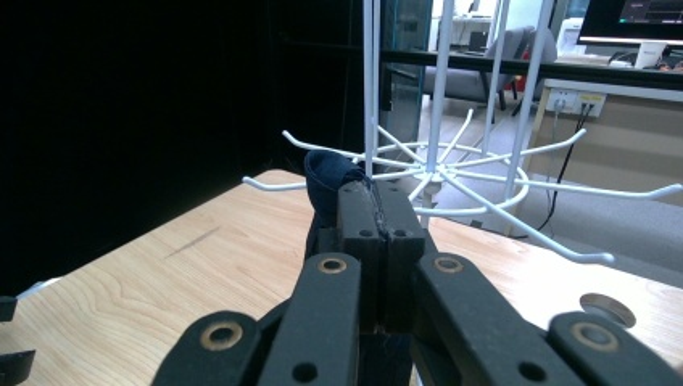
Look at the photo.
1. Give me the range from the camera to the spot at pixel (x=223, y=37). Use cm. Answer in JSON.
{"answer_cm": 125.0}
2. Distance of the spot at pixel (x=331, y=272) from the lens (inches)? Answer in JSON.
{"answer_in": 2.7}
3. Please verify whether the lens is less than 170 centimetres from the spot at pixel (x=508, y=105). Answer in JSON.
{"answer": false}
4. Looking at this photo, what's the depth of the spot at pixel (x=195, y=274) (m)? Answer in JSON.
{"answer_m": 0.421}
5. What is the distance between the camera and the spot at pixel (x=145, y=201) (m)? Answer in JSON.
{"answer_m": 1.162}
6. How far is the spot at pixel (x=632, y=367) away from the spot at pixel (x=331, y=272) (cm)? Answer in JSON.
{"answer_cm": 4.7}
